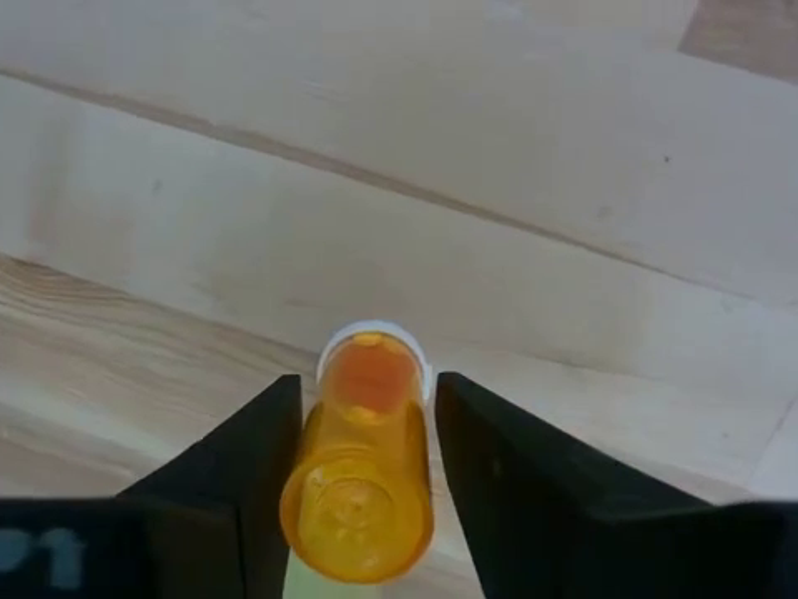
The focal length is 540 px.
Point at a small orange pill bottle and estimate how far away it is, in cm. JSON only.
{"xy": [356, 466], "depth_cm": 7.3}
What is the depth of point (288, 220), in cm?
12.9
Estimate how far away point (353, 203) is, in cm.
12.6
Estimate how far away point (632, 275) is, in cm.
12.1
